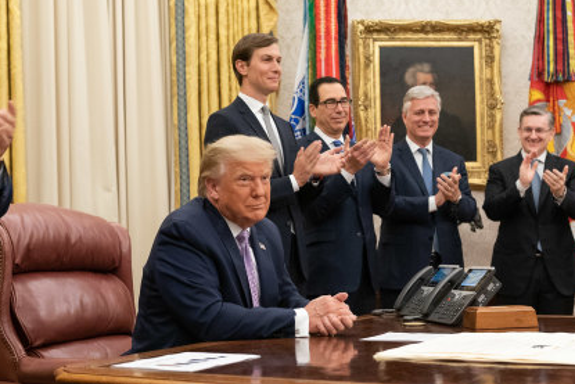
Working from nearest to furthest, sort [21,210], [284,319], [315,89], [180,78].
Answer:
[284,319] < [21,210] < [315,89] < [180,78]

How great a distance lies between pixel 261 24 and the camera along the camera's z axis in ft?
20.2

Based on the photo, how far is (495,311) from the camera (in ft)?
9.00

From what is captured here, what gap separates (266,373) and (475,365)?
16.2 inches

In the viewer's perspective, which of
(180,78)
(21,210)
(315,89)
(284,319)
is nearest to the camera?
(284,319)

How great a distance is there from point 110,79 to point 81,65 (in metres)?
0.23

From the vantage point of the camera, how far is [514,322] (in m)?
2.75

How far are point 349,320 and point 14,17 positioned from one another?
322 centimetres

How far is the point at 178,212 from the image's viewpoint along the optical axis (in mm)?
2688

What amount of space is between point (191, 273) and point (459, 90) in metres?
4.29

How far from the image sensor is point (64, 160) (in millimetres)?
5345

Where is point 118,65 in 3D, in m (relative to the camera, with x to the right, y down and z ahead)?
(-1.01, -0.75, 5.74)

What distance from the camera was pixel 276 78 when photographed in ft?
13.7

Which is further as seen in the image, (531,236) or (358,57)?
(358,57)

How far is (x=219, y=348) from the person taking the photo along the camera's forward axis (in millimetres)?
2324

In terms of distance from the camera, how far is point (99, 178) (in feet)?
18.2

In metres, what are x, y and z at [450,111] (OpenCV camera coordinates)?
(1.10, -0.54, 6.49)

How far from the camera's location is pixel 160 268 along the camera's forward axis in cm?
258

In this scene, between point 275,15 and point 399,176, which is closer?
point 399,176

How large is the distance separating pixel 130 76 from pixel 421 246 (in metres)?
2.17

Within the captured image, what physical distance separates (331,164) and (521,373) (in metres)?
2.14

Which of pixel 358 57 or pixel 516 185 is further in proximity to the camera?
pixel 358 57

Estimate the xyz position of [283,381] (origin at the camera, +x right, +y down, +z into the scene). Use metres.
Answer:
(-0.01, 0.34, 1.73)
